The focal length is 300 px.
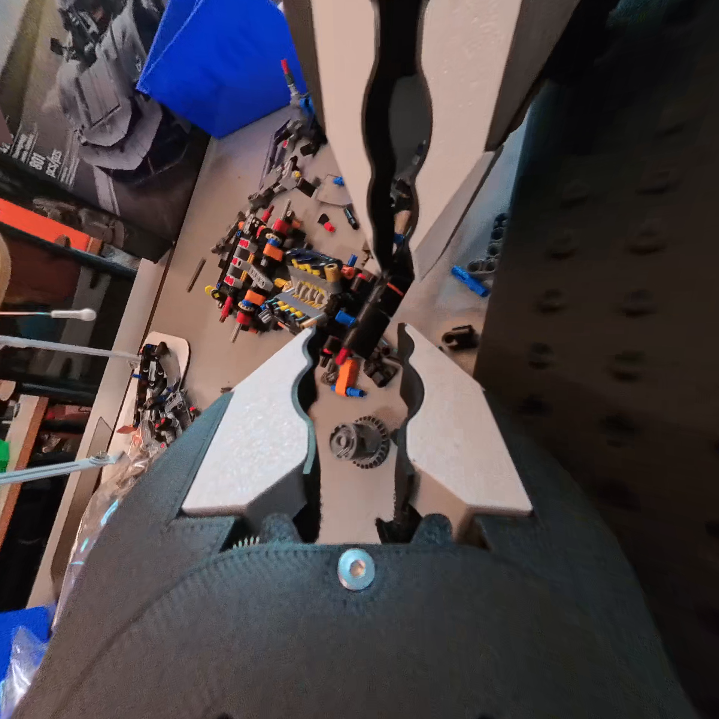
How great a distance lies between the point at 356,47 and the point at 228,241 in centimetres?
30.2

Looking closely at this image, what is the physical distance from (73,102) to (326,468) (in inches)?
21.37

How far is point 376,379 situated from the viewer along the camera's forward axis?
0.565 feet

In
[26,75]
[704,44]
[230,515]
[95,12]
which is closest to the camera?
[230,515]

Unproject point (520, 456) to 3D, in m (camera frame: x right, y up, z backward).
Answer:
(0.039, -0.023, -0.072)

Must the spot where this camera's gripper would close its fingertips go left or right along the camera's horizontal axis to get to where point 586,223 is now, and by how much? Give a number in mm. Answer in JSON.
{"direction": "right", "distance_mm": 85}

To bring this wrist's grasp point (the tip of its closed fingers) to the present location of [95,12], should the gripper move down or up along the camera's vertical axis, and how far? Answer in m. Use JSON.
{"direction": "up", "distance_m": 0.416}

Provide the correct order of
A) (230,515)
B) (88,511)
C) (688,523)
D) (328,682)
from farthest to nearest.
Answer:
(88,511)
(688,523)
(230,515)
(328,682)

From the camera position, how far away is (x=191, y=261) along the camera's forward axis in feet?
1.38

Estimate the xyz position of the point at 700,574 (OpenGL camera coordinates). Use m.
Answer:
(0.089, -0.056, -0.078)

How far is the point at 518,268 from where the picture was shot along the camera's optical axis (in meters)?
0.12

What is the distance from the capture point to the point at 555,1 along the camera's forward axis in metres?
0.07

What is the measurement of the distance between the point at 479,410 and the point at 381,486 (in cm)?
9.7

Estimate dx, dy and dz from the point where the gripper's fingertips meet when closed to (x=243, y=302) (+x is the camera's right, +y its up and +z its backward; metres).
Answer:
(-0.093, 0.030, -0.090)

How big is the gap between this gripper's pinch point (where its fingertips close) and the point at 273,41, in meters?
0.29

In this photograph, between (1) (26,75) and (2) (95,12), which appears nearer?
(1) (26,75)

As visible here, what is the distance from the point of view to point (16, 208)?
118.9 cm

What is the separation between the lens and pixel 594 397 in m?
0.10

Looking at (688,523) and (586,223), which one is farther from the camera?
(586,223)

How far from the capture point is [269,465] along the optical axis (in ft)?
0.23

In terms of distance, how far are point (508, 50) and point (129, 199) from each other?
0.53 meters

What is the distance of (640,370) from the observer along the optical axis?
94 mm

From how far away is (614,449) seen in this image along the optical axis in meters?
0.09

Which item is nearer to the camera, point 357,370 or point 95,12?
point 357,370

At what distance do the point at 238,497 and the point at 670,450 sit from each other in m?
0.12

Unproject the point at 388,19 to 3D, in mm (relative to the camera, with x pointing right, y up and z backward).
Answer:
(9, 102, -90)
